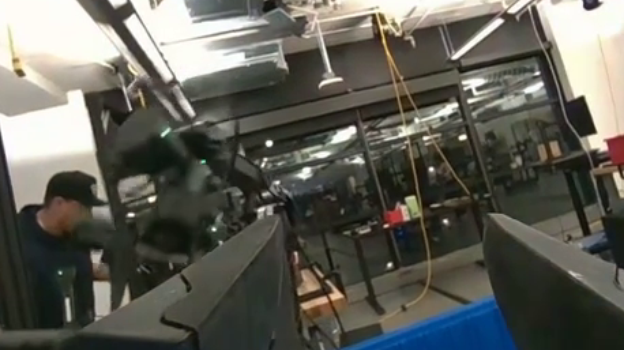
**Question:** Next, the distance between the spot at (371, 169) and the spot at (532, 188). (in meters) Format: JSON
**Answer:** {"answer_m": 1.84}

**Question:** In this picture, how far from the camera is the spot at (365, 170) in meters? Format: JSON
**Answer:** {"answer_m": 4.99}

**Question:** Tell me how far into the scene the spot at (446, 215) sits, measured from the camera. (in meters) Format: JSON
**Answer:** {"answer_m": 4.68}

**Question:** Could you figure out which of the spot at (334, 125) and the spot at (552, 266) is farther away? Format: JSON
**Answer:** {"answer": "spot at (334, 125)"}

**Question:** Tell me how far into the scene the spot at (532, 188) sits, measured from the camera. (in meters) Format: JSON
**Answer:** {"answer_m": 4.82}

**Question:** Give the depth of the spot at (299, 109) relative to the camera. (in meters) Format: JSON
**Answer:** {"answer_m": 5.12}

**Question:** Using depth, how far is the spot at (334, 125) from the spot at (446, 215) in meters? Format: JSON
**Answer:** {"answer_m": 1.60}

**Question:** The spot at (371, 169) — depth in meters? Format: JSON
**Answer:** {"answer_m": 4.98}

